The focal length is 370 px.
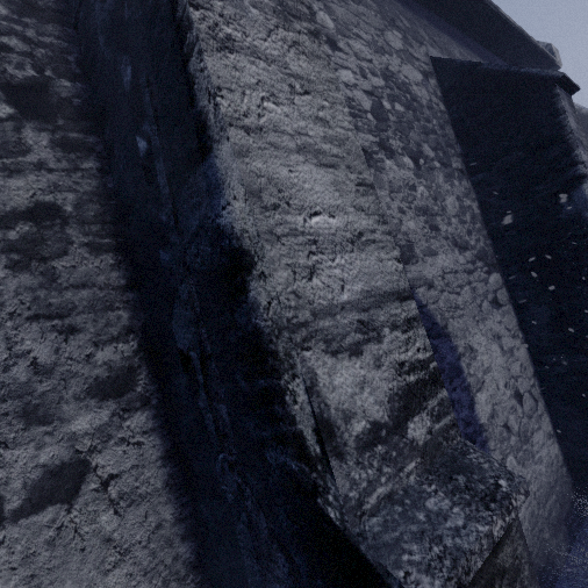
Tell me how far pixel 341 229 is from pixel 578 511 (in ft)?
16.4

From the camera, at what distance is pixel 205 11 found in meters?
1.18

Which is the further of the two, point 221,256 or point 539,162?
point 539,162

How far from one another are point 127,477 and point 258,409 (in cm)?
84

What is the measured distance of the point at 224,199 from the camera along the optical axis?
1.13 m

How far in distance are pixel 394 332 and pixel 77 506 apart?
1.39 m

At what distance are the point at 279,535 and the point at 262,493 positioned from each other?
0.13 m

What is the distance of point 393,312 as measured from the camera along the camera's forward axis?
1.27m

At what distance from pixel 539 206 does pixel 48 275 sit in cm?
470

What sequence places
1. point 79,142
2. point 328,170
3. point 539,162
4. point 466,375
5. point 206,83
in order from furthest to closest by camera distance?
point 539,162 > point 466,375 > point 79,142 > point 328,170 > point 206,83

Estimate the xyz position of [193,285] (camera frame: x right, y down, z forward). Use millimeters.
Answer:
(-367, -30, 1367)

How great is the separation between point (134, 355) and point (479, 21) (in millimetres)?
7118

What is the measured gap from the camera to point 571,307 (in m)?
4.07

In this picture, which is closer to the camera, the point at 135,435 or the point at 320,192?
the point at 320,192

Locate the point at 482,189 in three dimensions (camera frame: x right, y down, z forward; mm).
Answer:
(2345, -1283, 4632)

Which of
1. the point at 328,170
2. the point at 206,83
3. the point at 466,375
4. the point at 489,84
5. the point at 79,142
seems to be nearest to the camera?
the point at 206,83

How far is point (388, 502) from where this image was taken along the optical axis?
989 millimetres

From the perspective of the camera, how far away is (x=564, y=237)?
405cm

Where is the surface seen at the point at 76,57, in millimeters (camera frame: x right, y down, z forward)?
(-1109, -1201, 1954)

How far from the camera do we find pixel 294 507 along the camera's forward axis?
106cm

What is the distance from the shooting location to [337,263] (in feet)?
3.87

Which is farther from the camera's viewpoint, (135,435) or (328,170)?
(135,435)

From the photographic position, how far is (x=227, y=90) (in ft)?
3.71
